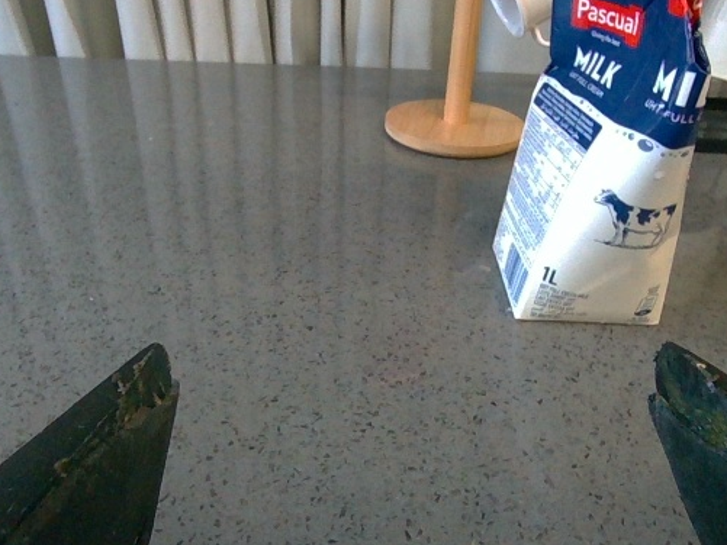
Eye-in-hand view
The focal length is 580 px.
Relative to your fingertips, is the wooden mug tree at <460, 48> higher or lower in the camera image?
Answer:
Higher
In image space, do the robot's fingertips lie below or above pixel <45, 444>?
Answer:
Above
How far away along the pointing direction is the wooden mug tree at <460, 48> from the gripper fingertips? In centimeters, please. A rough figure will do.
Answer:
42 centimeters
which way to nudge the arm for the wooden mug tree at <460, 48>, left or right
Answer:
Right
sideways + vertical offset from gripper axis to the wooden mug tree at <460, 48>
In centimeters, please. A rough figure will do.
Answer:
Right: 8 centimeters / down: 4 centimeters
